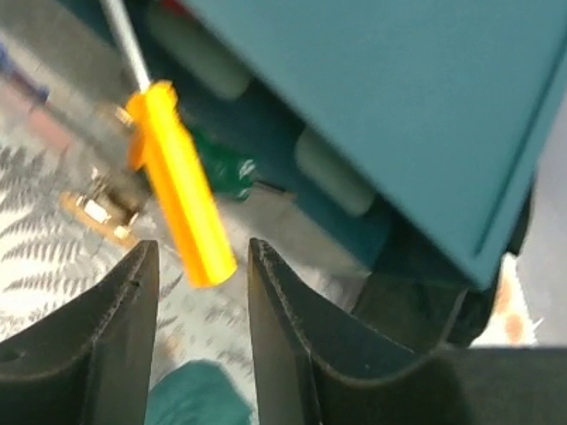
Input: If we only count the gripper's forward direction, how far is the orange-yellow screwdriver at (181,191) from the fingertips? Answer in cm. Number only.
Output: 3.0
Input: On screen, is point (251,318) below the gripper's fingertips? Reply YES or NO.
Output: YES
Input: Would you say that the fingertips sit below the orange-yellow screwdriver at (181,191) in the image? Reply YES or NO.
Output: YES
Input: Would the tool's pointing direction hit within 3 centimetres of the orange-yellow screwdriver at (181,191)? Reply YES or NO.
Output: YES
